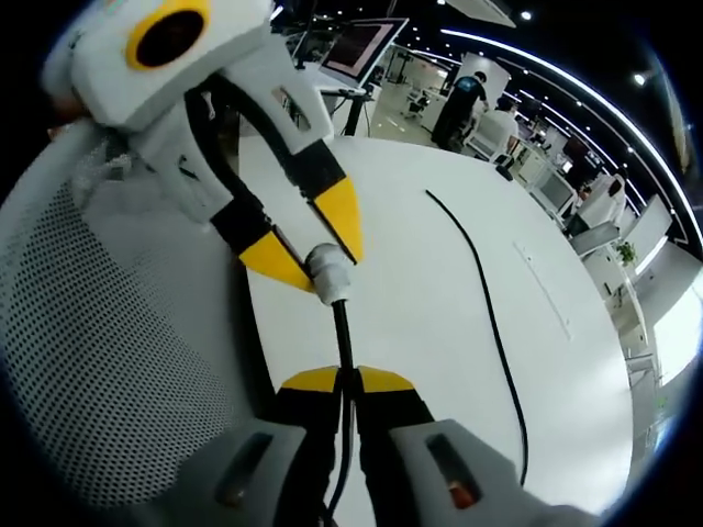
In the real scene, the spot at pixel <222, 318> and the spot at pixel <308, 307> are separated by 10 centimeters, point to point.
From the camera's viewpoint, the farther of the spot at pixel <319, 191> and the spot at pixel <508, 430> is the spot at pixel <508, 430>.
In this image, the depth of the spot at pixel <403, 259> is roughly 34 centimeters.
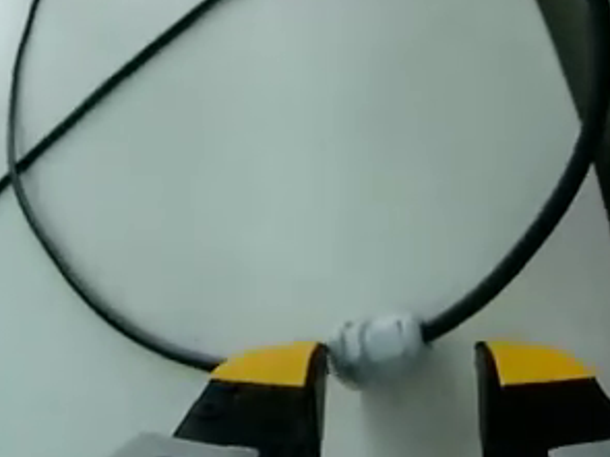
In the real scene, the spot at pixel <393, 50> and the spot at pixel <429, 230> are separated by 8 centimeters, point to point.
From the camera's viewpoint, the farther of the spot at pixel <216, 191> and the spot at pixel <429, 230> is the spot at pixel <216, 191>.
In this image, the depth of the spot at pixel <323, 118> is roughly 18 centimeters.
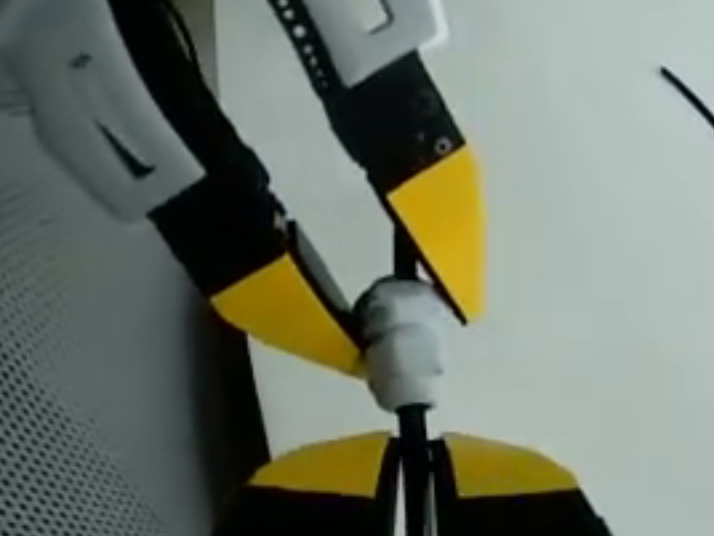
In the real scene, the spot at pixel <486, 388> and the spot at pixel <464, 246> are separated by 15 centimeters, point to point.
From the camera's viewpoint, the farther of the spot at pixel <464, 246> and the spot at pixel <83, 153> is the spot at pixel <464, 246>.
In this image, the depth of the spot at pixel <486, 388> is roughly 26 centimeters.
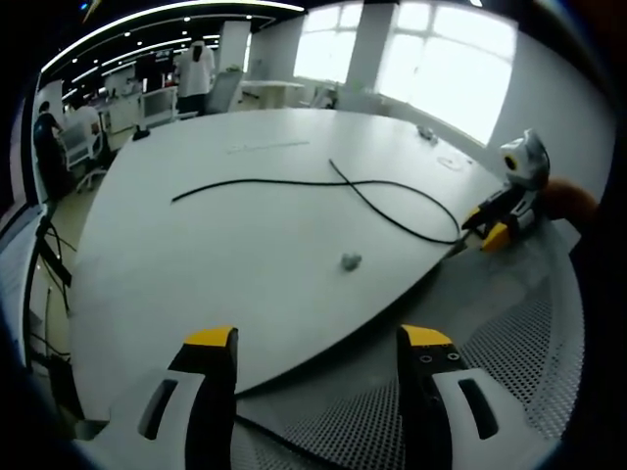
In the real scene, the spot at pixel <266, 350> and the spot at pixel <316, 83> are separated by 403 centimeters, point to point.
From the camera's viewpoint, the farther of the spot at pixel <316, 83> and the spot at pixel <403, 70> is the spot at pixel <316, 83>.
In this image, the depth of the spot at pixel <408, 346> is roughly 8 centimeters.
